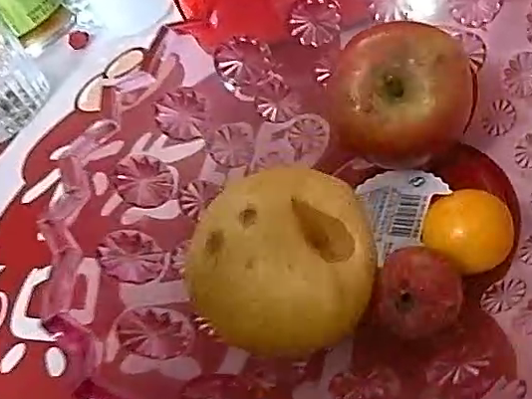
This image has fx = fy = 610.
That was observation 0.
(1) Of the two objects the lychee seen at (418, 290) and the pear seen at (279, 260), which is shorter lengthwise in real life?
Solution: lychee
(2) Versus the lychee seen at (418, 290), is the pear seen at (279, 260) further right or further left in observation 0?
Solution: left
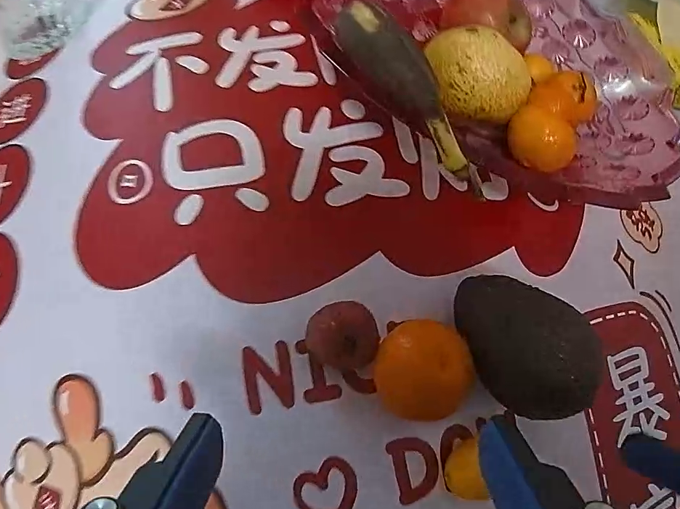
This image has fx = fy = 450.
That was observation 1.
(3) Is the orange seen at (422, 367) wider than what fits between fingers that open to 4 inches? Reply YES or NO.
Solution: NO
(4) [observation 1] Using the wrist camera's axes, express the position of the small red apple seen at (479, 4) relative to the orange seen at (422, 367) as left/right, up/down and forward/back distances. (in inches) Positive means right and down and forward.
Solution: [+2, -9, +3]
